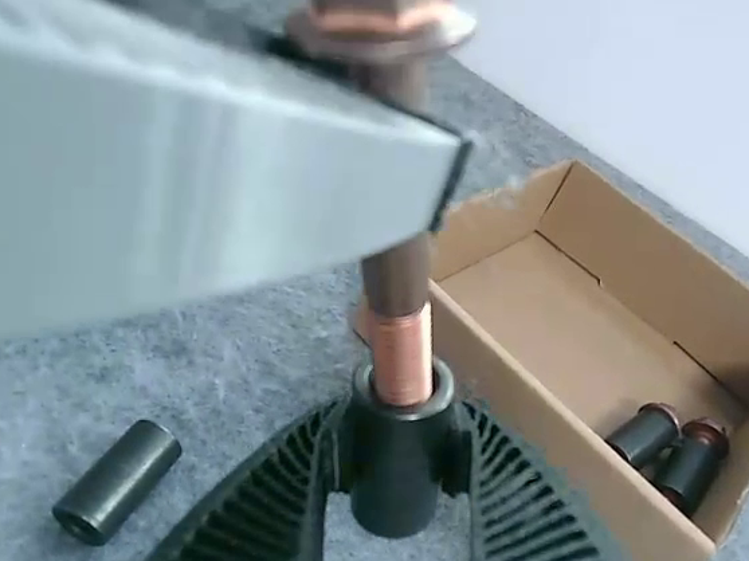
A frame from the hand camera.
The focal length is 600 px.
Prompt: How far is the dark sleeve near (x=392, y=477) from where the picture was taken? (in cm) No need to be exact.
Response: About 11 cm

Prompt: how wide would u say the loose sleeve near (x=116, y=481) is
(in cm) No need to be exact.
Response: About 2 cm

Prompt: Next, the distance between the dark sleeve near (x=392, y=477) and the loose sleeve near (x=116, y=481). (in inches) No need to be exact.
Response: About 4 in

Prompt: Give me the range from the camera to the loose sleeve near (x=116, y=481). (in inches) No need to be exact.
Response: About 7 in

